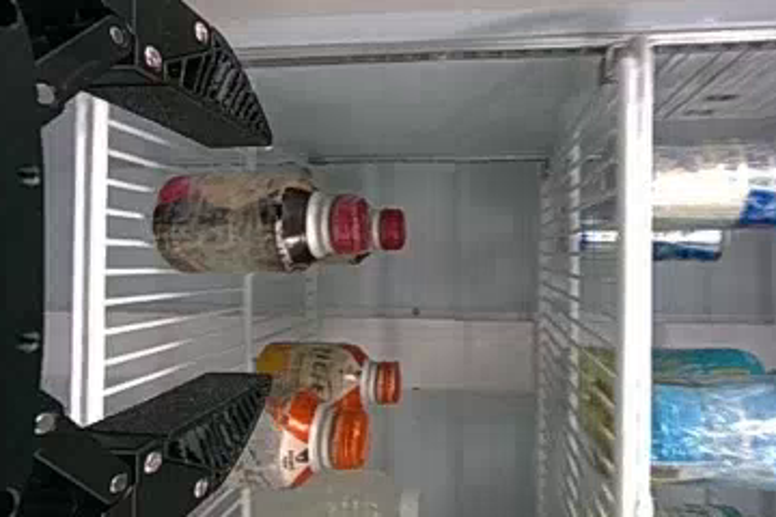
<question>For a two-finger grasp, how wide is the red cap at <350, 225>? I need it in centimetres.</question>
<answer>2.4 centimetres</answer>
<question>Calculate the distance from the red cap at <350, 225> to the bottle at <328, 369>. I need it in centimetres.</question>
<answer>17.5 centimetres</answer>
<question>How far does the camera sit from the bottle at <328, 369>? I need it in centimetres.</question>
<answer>40.8 centimetres</answer>
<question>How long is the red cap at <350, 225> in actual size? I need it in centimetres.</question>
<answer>3.6 centimetres</answer>
